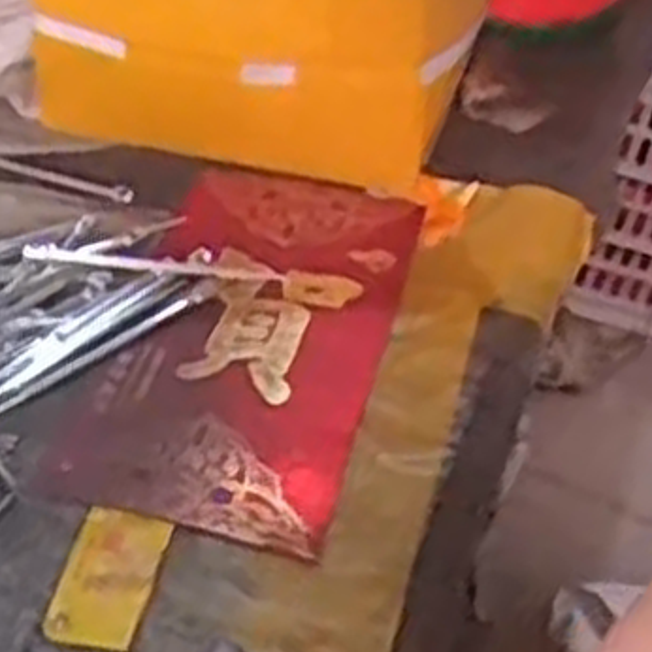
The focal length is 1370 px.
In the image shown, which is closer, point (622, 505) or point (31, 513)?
point (31, 513)

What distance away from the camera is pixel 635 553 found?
121.4cm

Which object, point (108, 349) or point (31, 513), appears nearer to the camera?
point (31, 513)

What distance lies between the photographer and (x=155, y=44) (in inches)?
18.80

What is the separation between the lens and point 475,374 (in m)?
0.441

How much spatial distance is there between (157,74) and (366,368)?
136 millimetres

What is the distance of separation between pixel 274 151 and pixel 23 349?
130 millimetres

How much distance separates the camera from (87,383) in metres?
0.430

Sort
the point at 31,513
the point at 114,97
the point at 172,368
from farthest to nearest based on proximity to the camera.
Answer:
the point at 114,97 > the point at 172,368 > the point at 31,513

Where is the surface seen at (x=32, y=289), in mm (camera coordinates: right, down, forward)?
(-97, -12, 448)

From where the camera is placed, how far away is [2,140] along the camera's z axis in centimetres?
52.7

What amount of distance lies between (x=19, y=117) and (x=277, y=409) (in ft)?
0.612

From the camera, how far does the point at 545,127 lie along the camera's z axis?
0.560 meters

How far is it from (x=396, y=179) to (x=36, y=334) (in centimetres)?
15.0

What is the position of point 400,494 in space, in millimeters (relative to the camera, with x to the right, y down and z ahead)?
(21, 49, 409)

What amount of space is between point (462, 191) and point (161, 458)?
0.166m

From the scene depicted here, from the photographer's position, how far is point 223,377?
0.432 m

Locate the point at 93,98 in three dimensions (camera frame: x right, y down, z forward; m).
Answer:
(-0.088, -0.086, 0.511)

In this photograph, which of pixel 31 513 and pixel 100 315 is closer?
pixel 31 513

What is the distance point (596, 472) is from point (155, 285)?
0.846m

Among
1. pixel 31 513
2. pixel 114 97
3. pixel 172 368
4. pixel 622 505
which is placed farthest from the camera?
pixel 622 505

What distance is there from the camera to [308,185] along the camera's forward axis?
0.512 meters

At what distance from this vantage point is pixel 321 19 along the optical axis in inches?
17.76
